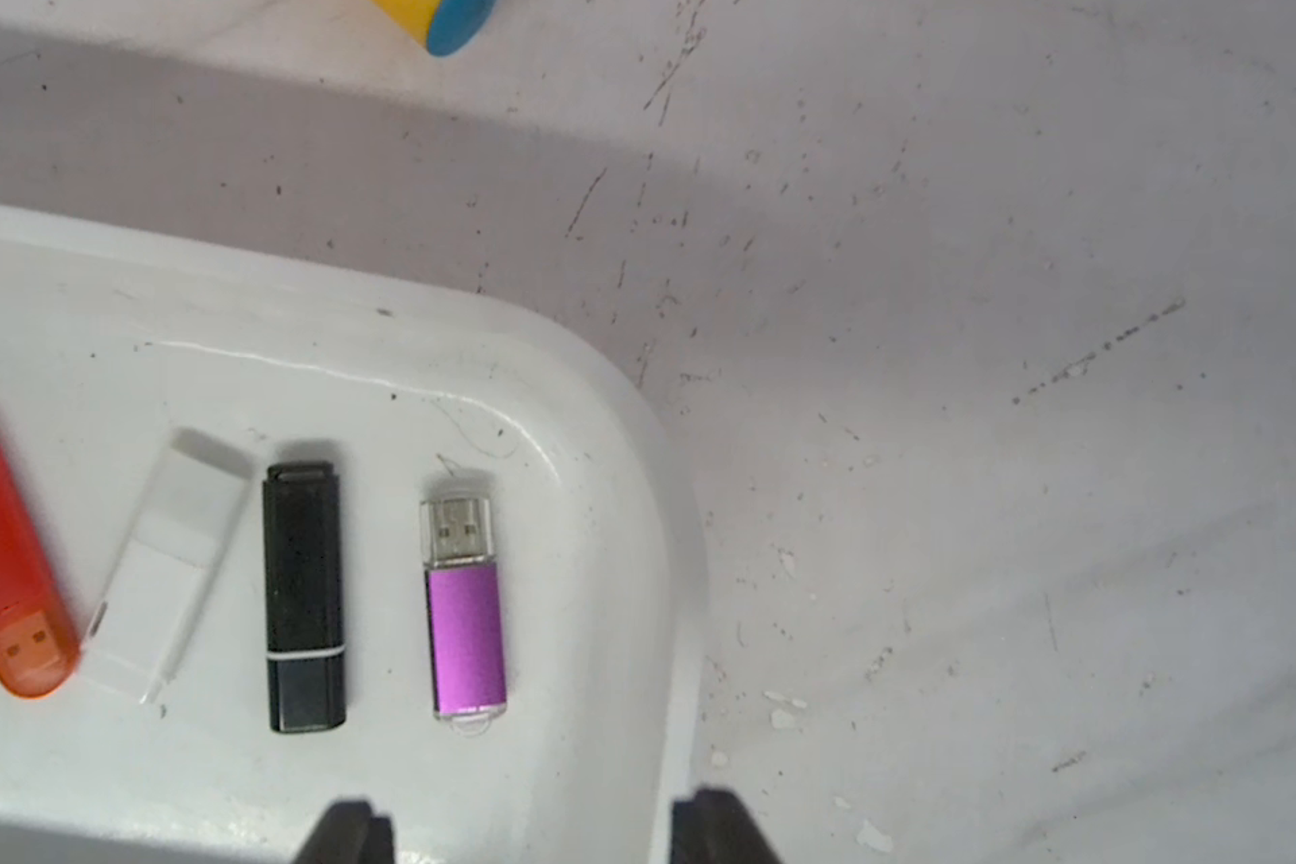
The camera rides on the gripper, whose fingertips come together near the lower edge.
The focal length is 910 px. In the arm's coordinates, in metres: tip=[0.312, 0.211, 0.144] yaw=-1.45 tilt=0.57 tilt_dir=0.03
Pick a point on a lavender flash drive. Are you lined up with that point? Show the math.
Lavender flash drive: pixel (465, 630)
Where the gripper would land: (503, 615)
Offset right in the image: about -0.008 m
Offset up in the image: about -0.002 m
Image right, in the arm's axes = (cos(yaw), sin(yaw)) = (cos(-1.45), sin(-1.45)) = (0.121, -0.993)
Image up, in the arm's axes = (-sin(yaw), cos(yaw)) = (0.993, 0.121)
Move = offset right * image right + offset up * image up = -0.008 * (0.121, -0.993) + (-0.002) * (0.993, 0.121) = (-0.003, 0.008) m
Target = tip + move = (0.312, 0.211) + (-0.003, 0.008) = (0.309, 0.219) m
Distance to move = sqrt((-0.003)^2 + 0.008^2) = 0.009 m
Lined up (within 0.02 m)? 0.009 < 0.02, so yes
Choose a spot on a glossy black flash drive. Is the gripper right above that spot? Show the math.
Glossy black flash drive: pixel (304, 518)
Where the gripper would land: (503, 615)
Offset right in the image: about -0.047 m
Offset up in the image: about 0.023 m
Image right, in the arm's axes = (cos(yaw), sin(yaw)) = (cos(-1.45), sin(-1.45)) = (0.121, -0.993)
Image up, in the arm's axes = (-sin(yaw), cos(yaw)) = (0.993, 0.121)
Move = offset right * image right + offset up * image up = -0.047 * (0.121, -0.993) + 0.023 * (0.993, 0.121) = (0.017, 0.049) m
Target = tip + move = (0.312, 0.211) + (0.017, 0.049) = (0.329, 0.260) m
Distance to move = sqrt(0.017^2 + 0.049^2) = 0.052 m
Lined up (within 0.02 m)? 0.052 >= 0.02, so no
